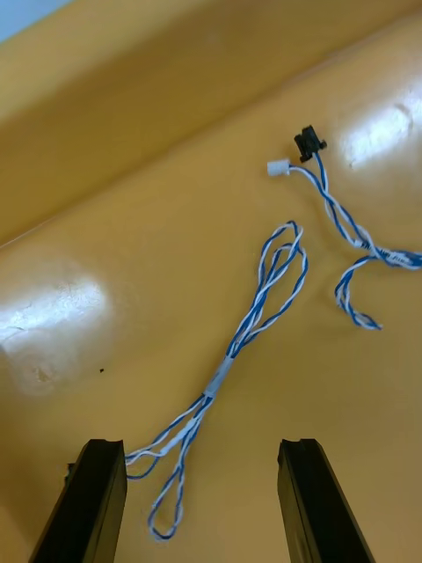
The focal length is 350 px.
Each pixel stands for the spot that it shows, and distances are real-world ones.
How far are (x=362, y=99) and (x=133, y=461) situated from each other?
0.586 feet

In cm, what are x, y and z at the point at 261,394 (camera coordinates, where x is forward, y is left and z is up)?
(14.9, -2.5, -4.9)

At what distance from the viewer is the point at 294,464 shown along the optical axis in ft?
0.30

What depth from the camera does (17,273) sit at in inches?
5.83

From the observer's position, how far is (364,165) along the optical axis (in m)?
0.14

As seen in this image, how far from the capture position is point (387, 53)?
0.13m

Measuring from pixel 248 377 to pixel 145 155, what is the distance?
101 millimetres

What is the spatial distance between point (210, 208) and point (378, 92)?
0.08m

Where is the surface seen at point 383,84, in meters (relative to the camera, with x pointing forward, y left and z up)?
(0.134, -0.071, 0.077)

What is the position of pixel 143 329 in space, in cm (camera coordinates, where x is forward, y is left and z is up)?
(14.8, 2.5, -2.1)

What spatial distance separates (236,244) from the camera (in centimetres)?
14.4

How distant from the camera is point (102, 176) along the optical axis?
0.14 metres

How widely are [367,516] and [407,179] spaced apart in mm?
147

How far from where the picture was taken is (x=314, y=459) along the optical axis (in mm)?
92

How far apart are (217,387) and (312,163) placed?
0.326 feet

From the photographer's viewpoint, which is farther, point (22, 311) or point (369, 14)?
point (22, 311)

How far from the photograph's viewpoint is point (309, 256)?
14.3 cm

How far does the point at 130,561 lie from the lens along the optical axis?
0.16m

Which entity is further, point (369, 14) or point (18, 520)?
point (18, 520)

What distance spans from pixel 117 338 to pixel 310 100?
125 mm
